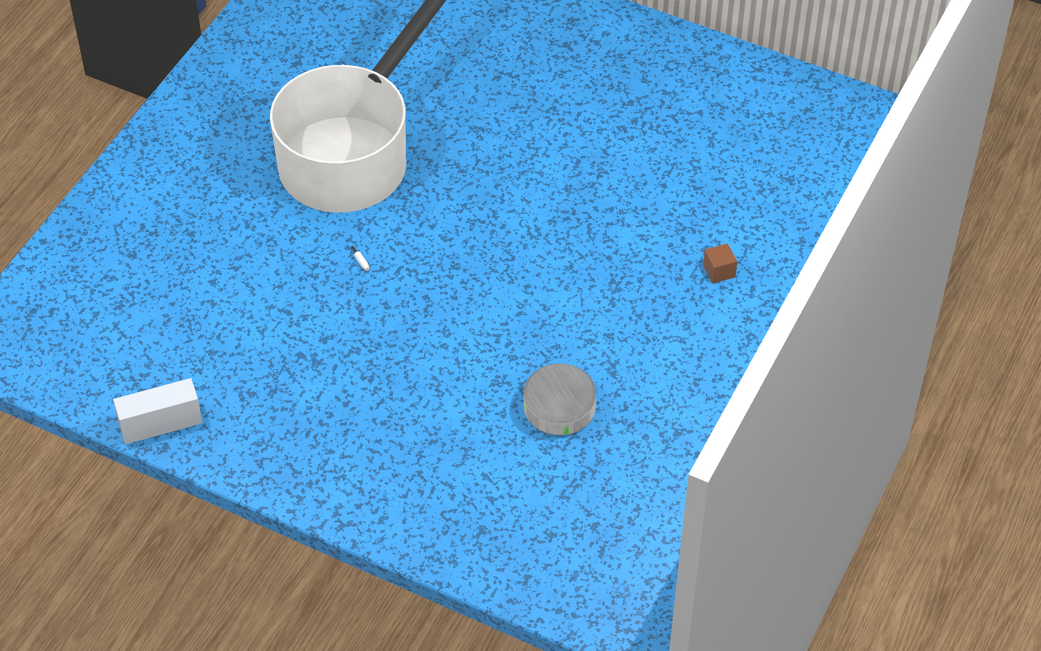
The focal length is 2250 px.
Estimate depth: the plug seen at (x=360, y=259).
I'd say 2.78 metres.
In this picture, how far from the camera is the block seen at (x=158, y=411)?
Roughly 2.59 metres from the viewpoint.
is the cube seen at (x=720, y=263) closer than 1 metre to the camera
Write 1 for yes and 0 for no.
0
Is the gap between the camera and the can seen at (x=559, y=399) smaller than 1.8 metres? Write 1 for yes and 0 for no.
0
In this picture, how far from the camera is point (x=312, y=113)?
Maybe 2.92 metres.
What is the distance between the camera and point (x=370, y=175)?
Depth: 2.80 metres.
I want to know how far point (x=370, y=175) is from the cube seen at (x=720, y=263).
Approximately 0.45 metres.
how far is the block seen at (x=158, y=411) from the can seen at (x=559, y=399) in real life
It's about 0.47 metres.
